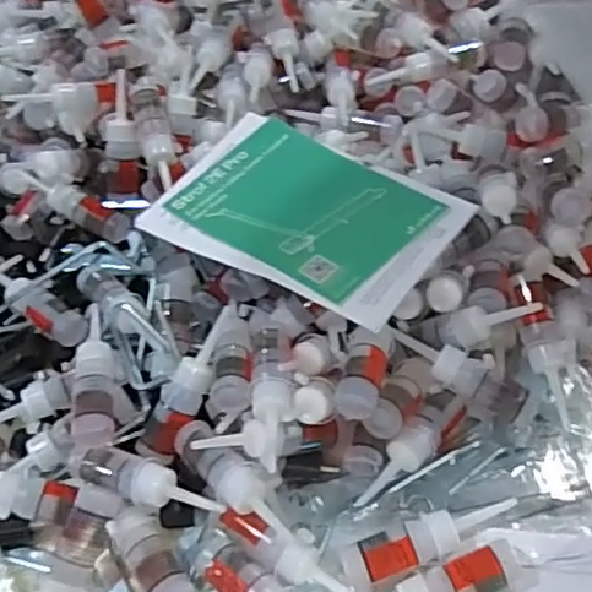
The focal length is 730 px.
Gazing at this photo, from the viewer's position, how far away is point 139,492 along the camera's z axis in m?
0.454

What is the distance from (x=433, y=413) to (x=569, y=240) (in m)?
0.167

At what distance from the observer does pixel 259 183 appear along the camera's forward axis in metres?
0.560

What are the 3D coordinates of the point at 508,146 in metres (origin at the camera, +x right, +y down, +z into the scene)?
(0.164, -0.115, 0.555)

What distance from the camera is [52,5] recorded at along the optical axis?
0.743 meters

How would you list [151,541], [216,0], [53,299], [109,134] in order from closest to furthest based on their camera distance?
[151,541] < [53,299] < [109,134] < [216,0]

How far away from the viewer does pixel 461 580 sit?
41.1cm

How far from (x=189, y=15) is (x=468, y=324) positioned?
429 millimetres

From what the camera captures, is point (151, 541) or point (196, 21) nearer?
point (151, 541)

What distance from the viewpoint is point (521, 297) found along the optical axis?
0.510 meters

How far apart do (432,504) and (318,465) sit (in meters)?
0.077

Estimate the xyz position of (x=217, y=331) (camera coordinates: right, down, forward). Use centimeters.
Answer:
(-5.2, 2.3, 49.1)

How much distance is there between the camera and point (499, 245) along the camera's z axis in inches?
20.14

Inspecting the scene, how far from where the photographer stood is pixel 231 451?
0.454m

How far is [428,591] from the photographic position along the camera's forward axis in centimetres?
40.9

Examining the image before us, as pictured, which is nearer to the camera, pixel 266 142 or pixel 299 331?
pixel 299 331

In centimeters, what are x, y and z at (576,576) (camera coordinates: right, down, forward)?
(16.0, 16.0, 41.9)

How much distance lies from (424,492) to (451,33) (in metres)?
0.418

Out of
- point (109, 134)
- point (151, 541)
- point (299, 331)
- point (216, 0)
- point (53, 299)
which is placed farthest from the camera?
point (216, 0)

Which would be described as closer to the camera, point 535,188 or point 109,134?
point 535,188

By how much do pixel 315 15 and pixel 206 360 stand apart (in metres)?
0.364

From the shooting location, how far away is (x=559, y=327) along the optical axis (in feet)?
1.671

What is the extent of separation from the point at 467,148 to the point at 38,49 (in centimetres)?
41.5
